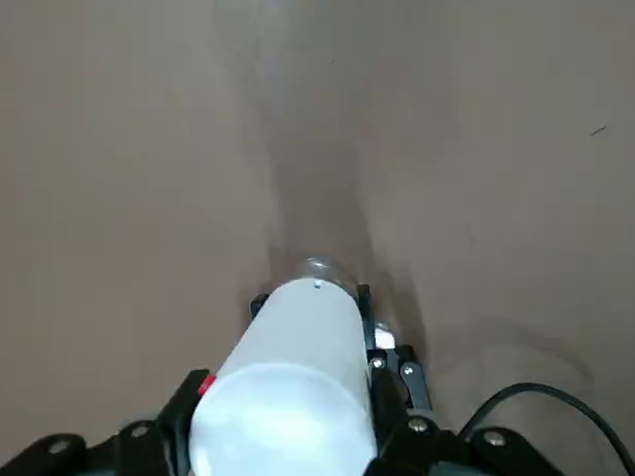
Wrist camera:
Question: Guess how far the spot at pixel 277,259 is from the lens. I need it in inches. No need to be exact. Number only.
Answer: 12

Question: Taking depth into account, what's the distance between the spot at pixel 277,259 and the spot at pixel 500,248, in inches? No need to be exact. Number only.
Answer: 6

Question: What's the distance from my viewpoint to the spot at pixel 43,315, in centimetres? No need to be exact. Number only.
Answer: 33

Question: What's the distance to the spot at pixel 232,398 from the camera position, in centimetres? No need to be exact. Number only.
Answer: 11

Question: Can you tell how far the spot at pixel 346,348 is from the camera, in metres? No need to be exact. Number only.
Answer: 0.14

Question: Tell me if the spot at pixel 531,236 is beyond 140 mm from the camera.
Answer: Yes.

